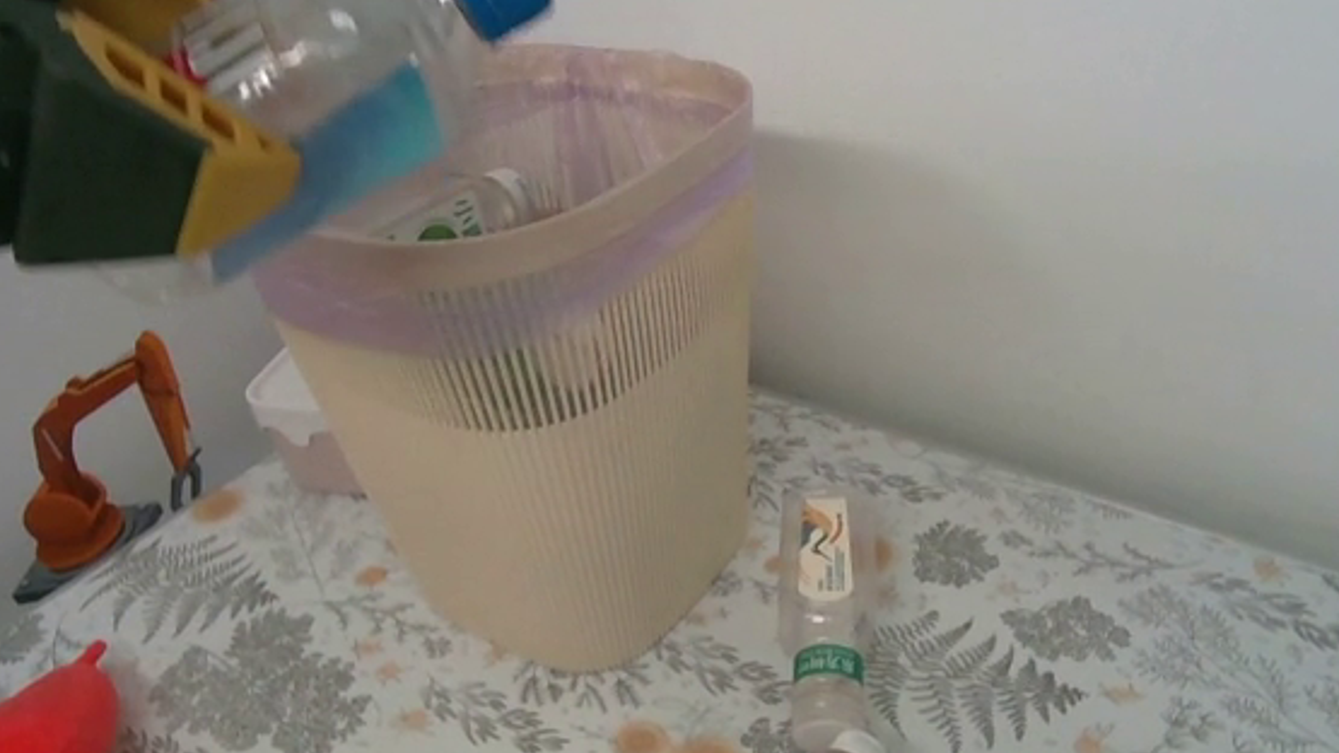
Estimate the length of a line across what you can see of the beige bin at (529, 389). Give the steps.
Actual span ≈ 24.6 cm
Edge pixels: (293, 352), (747, 362)
Span in pixels = √((747 - 293)² + (362 - 352)²) = 454 px
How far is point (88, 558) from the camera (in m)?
0.775
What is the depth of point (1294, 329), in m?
0.590
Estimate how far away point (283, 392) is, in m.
0.716
